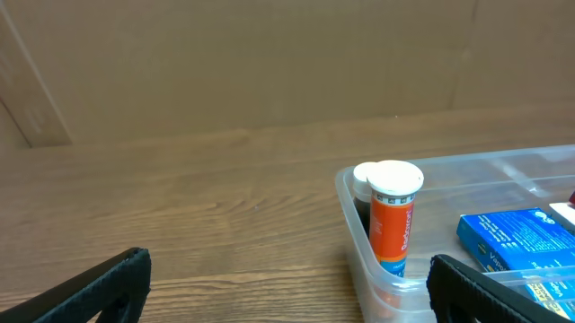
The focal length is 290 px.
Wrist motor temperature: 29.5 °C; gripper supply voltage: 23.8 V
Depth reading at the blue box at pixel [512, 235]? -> 10.4 in
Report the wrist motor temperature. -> 29.5 °C
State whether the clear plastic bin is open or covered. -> Open at the top
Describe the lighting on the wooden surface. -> Soft and fairly even
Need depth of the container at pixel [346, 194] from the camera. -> 9.3 in
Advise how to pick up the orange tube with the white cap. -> Grip it gently around its sides near the top and lift it straight up out of the bin.
